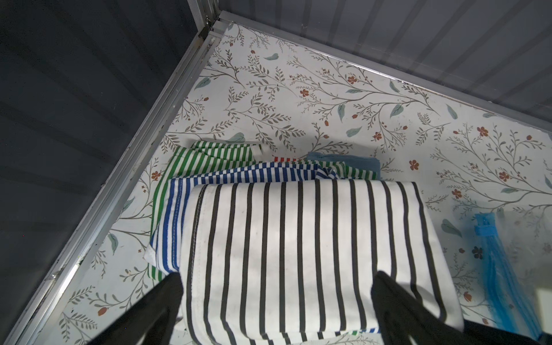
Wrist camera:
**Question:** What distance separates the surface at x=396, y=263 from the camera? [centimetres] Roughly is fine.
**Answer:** Around 18 centimetres

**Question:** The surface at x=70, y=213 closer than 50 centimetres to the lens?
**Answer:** Yes

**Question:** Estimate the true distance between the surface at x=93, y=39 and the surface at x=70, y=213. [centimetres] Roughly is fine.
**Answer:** Around 24 centimetres

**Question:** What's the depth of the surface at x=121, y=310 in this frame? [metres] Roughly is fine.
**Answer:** Around 0.24 metres

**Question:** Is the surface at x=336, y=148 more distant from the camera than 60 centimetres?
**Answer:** No

